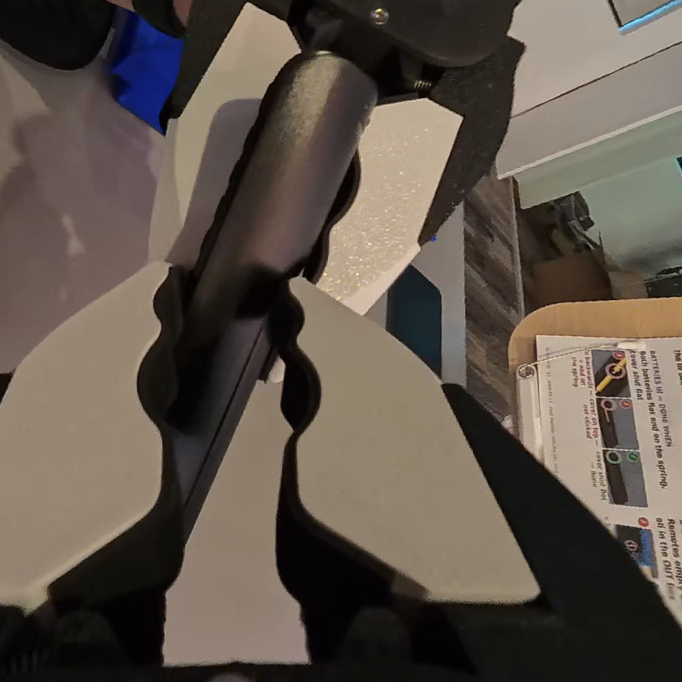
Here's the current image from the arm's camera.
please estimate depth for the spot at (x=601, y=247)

447 cm

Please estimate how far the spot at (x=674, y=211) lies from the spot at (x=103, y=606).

494 cm

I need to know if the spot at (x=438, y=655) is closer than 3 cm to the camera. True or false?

false

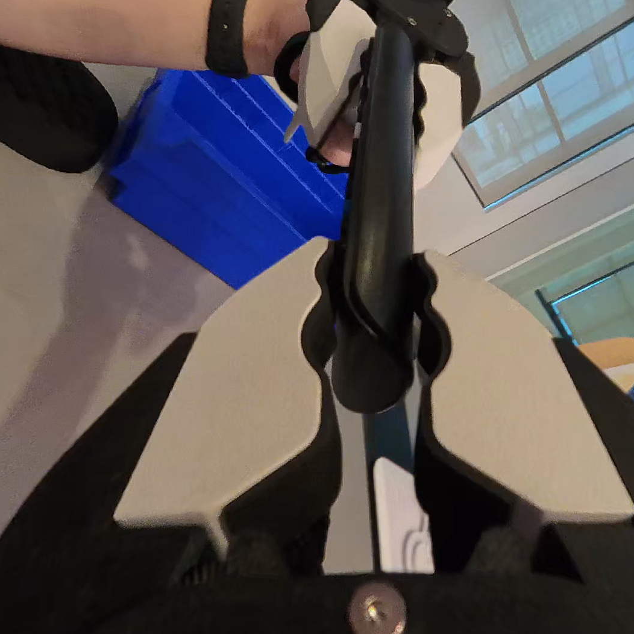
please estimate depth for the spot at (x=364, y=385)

12 cm

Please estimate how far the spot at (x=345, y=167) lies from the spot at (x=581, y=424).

28 cm

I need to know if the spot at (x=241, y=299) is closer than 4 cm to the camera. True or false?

false

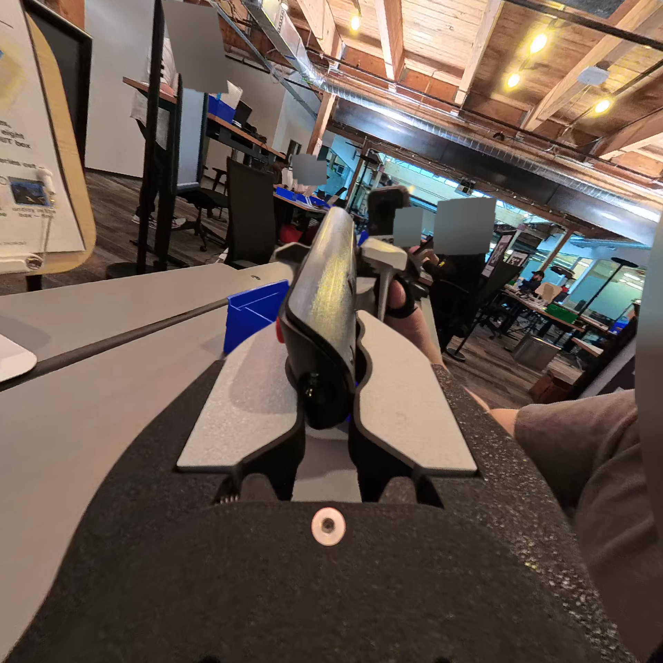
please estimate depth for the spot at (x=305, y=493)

32 cm

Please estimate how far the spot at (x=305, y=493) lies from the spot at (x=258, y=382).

29 cm

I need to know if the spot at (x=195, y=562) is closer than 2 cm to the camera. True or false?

false

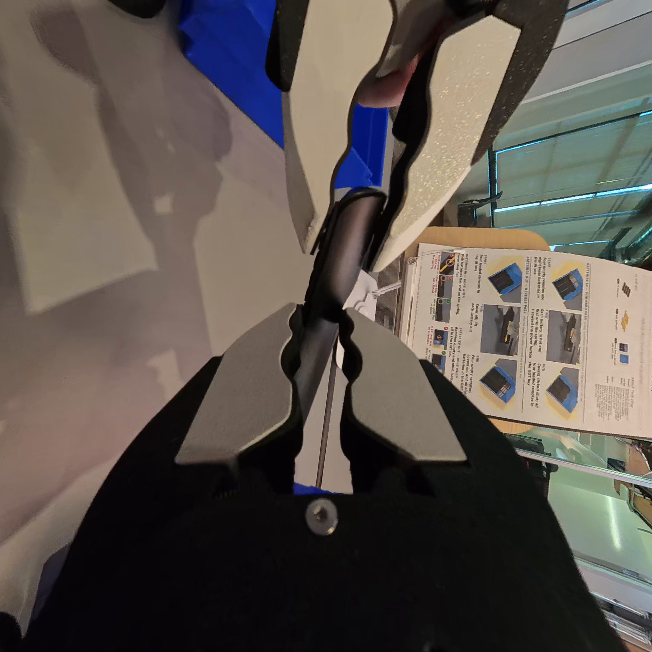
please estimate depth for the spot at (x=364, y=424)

7 cm

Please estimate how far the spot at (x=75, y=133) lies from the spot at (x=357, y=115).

42 cm

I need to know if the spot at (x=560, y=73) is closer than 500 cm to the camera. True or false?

true

